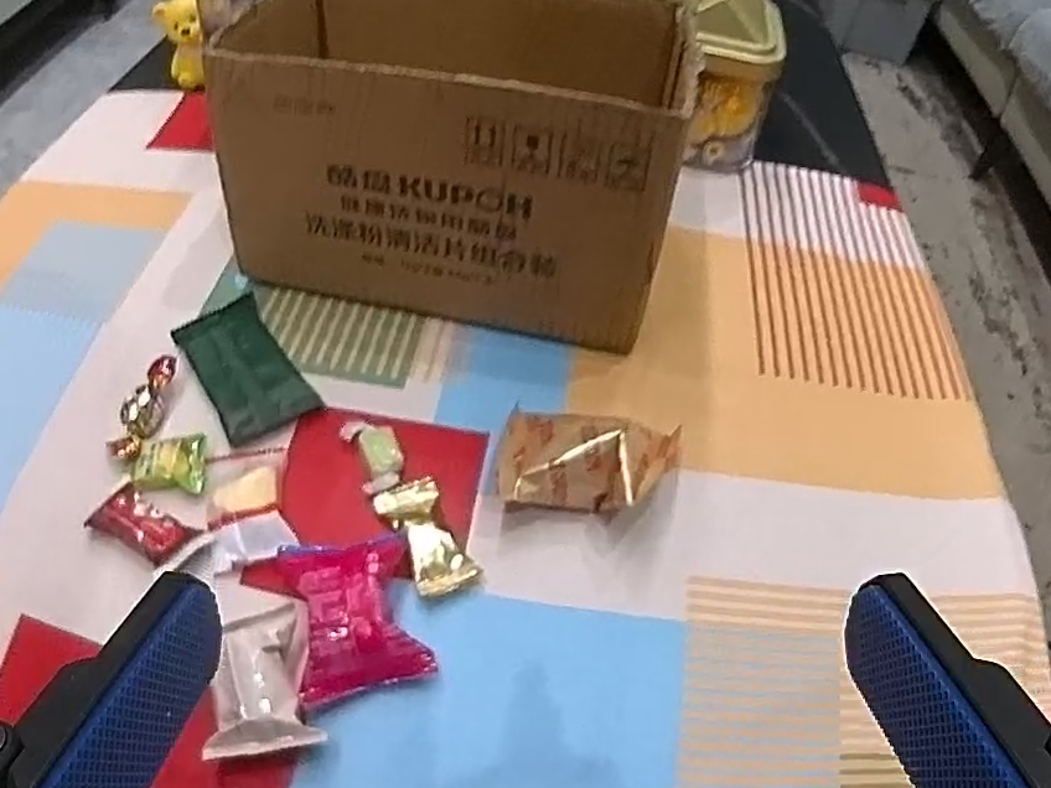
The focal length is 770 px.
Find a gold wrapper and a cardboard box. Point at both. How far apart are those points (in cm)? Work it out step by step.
Gold wrapper: pixel (554, 461), depth ~ 33.1 cm
Cardboard box: pixel (430, 143), depth ~ 33.4 cm
Gap across the image ~ 15.2 cm
Depth gap = 33.4 - 33.1 = 0.3 cm
Total distance = sqrt(gap across the image**2 + depth gap**2) = sqrt(15.2**2 + 0.3**2) = 15.2 cm
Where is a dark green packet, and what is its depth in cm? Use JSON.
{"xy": [250, 383], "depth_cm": 37.8}
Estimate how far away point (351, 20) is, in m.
0.445
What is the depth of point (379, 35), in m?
0.450
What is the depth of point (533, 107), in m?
0.310
